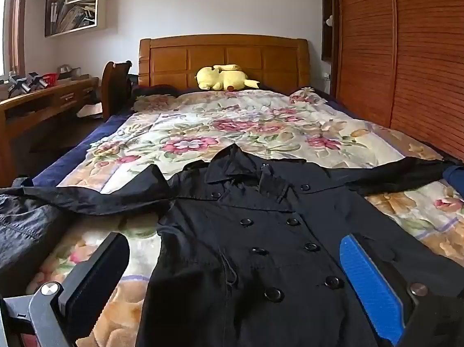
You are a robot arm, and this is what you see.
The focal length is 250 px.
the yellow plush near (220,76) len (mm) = 363
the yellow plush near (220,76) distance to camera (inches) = 68.6
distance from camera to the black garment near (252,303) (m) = 0.272
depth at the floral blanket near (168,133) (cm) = 102.7
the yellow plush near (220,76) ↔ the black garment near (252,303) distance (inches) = 66.2
